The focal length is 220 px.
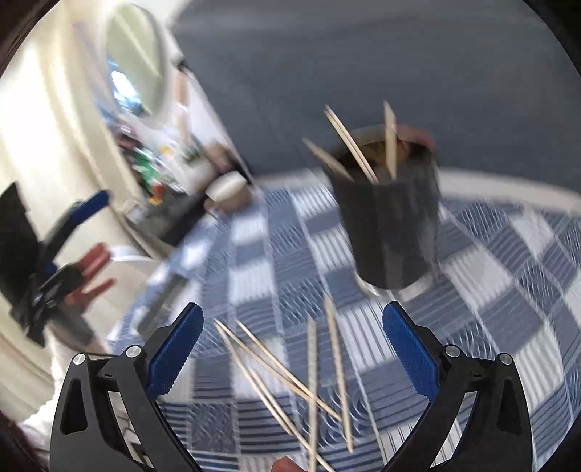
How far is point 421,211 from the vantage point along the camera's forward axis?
161 millimetres

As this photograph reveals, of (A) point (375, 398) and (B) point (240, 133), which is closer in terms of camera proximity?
(A) point (375, 398)

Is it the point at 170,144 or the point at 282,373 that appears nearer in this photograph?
the point at 282,373

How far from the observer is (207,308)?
1.131ft

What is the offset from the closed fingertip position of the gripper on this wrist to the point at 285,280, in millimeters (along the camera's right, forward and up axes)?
(-8, 198, -20)

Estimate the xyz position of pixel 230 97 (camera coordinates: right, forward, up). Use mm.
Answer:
(-156, 482, 379)

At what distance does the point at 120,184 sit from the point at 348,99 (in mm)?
1090

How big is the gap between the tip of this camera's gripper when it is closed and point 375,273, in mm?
131

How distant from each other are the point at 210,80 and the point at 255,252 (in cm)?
48.6

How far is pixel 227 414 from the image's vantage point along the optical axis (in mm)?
198

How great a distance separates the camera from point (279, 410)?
18.7 centimetres

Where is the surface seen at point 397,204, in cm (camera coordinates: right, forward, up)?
(8.2, 15.4, 2.8)

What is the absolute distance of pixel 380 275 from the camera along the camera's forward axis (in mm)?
220

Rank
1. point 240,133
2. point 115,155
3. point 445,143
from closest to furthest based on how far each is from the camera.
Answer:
point 445,143
point 240,133
point 115,155

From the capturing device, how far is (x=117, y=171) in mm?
836

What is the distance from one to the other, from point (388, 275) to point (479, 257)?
0.481ft

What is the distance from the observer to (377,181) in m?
0.145

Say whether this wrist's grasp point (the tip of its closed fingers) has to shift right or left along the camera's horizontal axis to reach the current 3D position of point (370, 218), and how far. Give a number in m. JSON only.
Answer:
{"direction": "right", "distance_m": 0.064}

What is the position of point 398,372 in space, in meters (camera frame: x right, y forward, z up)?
(0.107, 0.174, -0.129)

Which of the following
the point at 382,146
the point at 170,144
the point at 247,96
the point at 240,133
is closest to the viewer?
the point at 382,146

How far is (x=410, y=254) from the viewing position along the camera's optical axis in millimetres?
190

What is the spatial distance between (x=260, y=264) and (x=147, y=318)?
0.280 m

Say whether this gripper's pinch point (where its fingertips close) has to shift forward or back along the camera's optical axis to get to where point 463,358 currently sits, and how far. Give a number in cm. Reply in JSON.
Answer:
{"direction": "back", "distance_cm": 7.4}

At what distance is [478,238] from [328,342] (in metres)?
0.249

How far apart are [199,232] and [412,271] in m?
0.512

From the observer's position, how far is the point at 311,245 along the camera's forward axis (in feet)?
1.178

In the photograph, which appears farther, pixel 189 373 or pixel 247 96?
pixel 247 96
